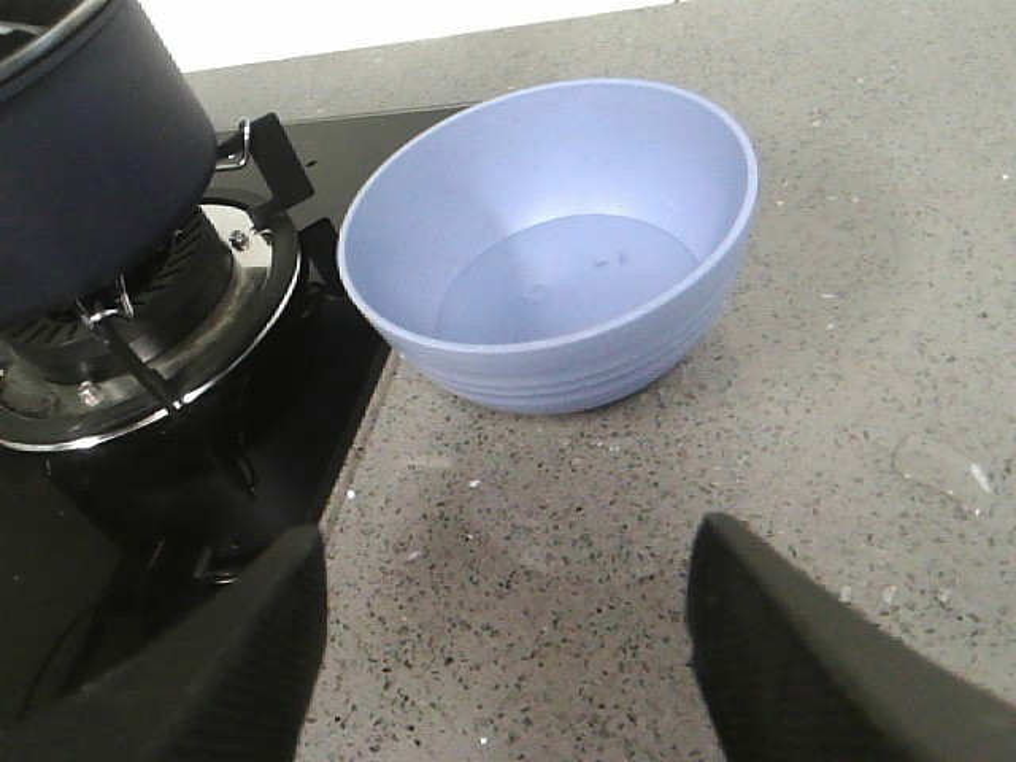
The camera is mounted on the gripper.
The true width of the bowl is 14.1 centimeters.
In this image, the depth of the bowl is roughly 34.7 centimeters.
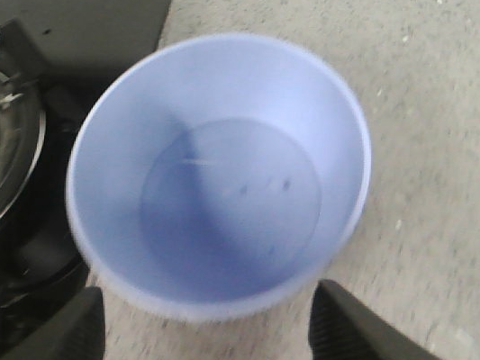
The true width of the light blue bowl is 15.2 centimeters.
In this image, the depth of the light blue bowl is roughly 28.2 centimeters.
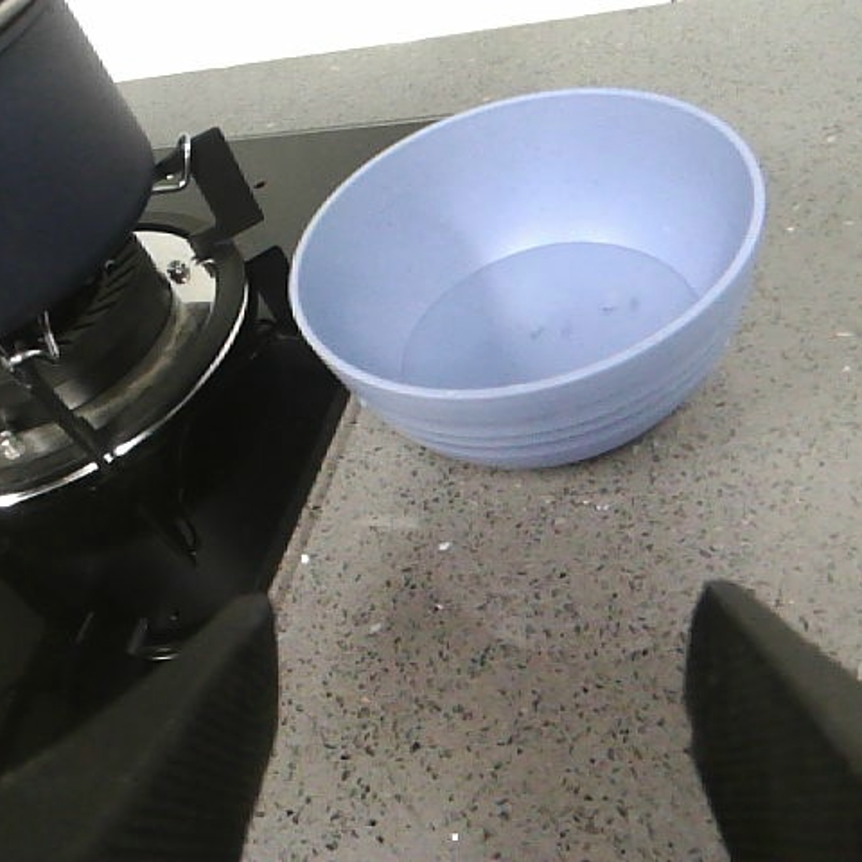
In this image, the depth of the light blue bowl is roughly 34.7 centimeters.
